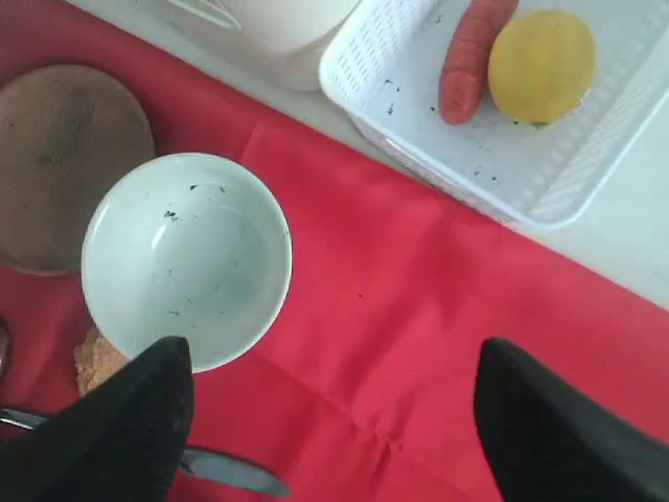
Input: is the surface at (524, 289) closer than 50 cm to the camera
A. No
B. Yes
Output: B
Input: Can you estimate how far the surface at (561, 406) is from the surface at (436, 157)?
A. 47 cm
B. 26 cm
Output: B
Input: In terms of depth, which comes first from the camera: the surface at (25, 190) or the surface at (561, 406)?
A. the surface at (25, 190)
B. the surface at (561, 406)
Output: B
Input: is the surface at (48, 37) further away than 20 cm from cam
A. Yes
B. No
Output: A
